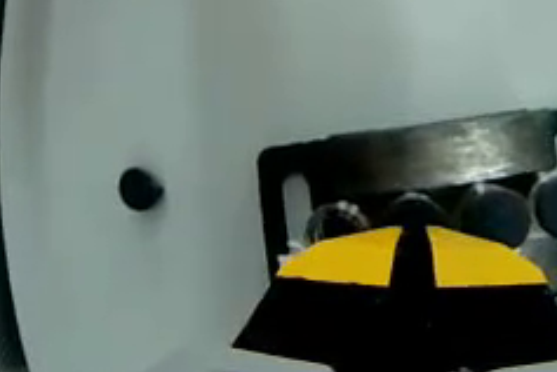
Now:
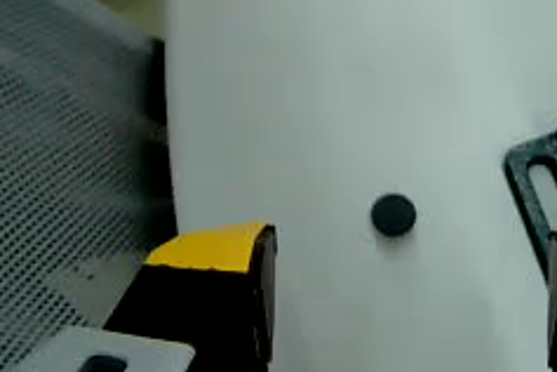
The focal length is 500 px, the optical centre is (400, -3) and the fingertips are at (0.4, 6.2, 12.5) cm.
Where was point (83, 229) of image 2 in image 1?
out of view
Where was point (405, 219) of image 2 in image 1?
[149, 197]
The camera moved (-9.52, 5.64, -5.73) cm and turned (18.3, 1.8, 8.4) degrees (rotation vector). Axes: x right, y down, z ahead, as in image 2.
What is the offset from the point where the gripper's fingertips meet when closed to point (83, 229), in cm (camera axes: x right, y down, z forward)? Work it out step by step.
Match in image 1: out of view, so can't triangulate
Estimated depth ≈ 17.1 cm
Right of the camera ≈ -14.0 cm
Down from the camera ≈ 10.3 cm
From the fingertips = (right, down, depth) − fingertips = (-14.0, 10.3, 17.1) − (0.4, 6.2, 12.5) = (-14.4, 4.1, 4.6) cm
If I closed now, would that point be between the fingertips? no
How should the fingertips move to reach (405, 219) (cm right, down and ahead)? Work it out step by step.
Match in image 1: (149, 197)
Lens distortion: too large to triangulate
Estimated depth ≈ 18.9 cm
Right of the camera ≈ 0.2 cm
Down from the camera ≈ 9.0 cm
From the fingertips = (right, down, depth) − fingertips = (0.2, 9.0, 18.9) − (0.4, 6.2, 12.5) = (-0.2, 2.8, 6.4) cm
If I closed now, would that point be between the fingertips? no
